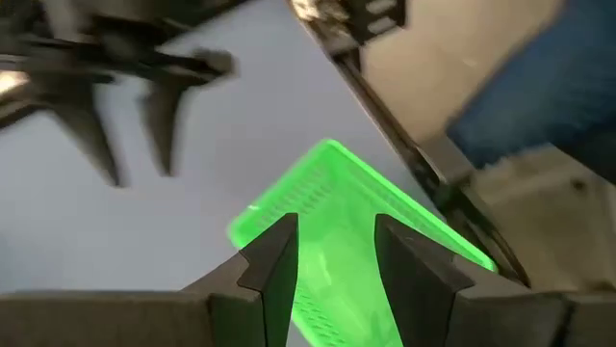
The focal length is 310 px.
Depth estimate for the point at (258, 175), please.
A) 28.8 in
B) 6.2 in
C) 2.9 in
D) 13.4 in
D

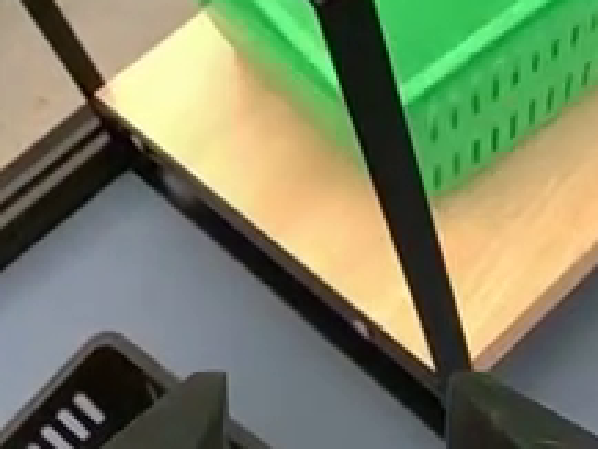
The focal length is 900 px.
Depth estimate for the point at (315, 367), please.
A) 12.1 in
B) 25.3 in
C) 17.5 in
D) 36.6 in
A

